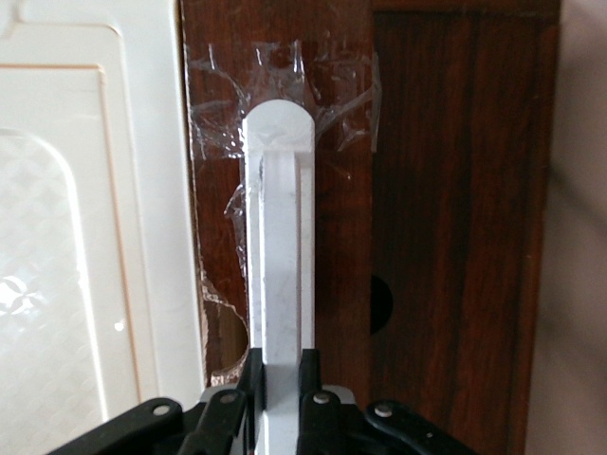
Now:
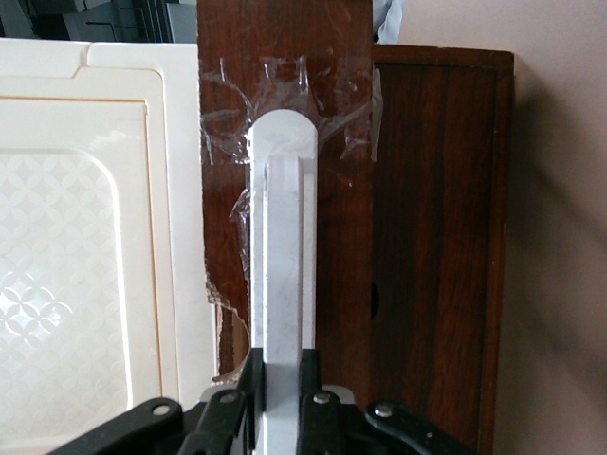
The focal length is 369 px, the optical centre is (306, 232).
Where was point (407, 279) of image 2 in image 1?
[426, 278]
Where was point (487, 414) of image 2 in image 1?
[519, 431]
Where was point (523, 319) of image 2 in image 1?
[566, 325]
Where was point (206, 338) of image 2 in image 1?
[189, 351]
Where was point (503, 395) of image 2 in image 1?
[537, 410]
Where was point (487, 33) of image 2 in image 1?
out of view
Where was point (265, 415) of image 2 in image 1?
moved
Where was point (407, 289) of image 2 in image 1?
[426, 290]
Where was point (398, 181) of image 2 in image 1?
[416, 161]
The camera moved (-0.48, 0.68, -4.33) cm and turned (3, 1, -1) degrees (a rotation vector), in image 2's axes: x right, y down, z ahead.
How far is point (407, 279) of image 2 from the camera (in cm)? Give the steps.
Match in image 1: (426, 278)
Lens distortion: small
With the camera's turn undone = (426, 278) rotated by (-3, -1, 1) degrees = (419, 300)
Shift in y = 300 - 279 = 21 px
Pixels from centre = 300 - 232 = 68 px
Depth = (focal length * move down - pixels from centre * move ahead) / shift = (369 * 0.68 - 68 * (-4.33)) / 21 = (250.92 - (-294.44)) / 21 = 545.36 / 21 = 26.0 cm
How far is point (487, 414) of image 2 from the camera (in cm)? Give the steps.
Match in image 1: (519, 431)
Lens distortion: small
With the camera's turn undone = (519, 431) rotated by (-3, -1, 1) degrees = (513, 458)
Shift in y = 458 - 414 = 44 px
Pixels from centre = 458 - 232 = 226 px
Depth = (focal length * move down - pixels from centre * move ahead) / shift = (369 * 0.68 - 226 * (-4.33)) / 44 = (250.92 - (-978.58)) / 44 = 1229.5 / 44 = 27.9 cm
